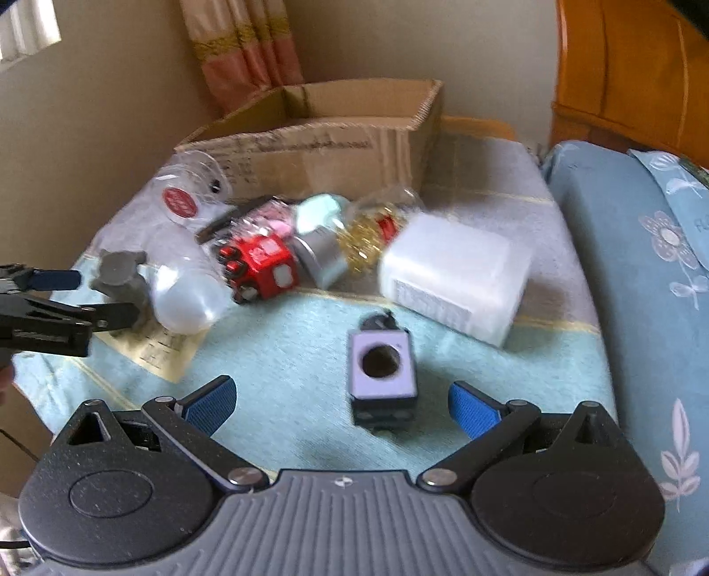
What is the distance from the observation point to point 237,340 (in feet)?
0.71

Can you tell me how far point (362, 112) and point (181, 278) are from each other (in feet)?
1.29

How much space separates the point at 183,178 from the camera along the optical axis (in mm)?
276

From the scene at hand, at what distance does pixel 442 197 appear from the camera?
0.961ft

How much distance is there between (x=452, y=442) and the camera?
0.15 meters

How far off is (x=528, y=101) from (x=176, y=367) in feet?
3.40

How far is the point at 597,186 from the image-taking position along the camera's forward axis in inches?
17.99

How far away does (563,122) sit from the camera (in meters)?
0.57

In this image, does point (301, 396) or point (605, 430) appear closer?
point (605, 430)

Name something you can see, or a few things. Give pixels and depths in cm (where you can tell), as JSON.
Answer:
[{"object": "black-and-lilac toy train", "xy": [382, 377], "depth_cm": 13.7}, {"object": "blue pillow", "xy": [629, 248]}, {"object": "white plastic box", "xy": [457, 275], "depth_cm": 17.7}]

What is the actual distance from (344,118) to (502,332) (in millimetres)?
417

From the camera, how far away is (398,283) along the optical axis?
0.20 m

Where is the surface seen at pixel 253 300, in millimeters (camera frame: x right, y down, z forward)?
(-66, -3, 238)

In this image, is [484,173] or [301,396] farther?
[484,173]

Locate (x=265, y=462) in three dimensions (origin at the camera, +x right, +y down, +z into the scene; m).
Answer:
(-0.042, 0.085, 0.160)

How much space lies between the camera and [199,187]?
281mm

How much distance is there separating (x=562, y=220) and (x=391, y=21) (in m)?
0.84
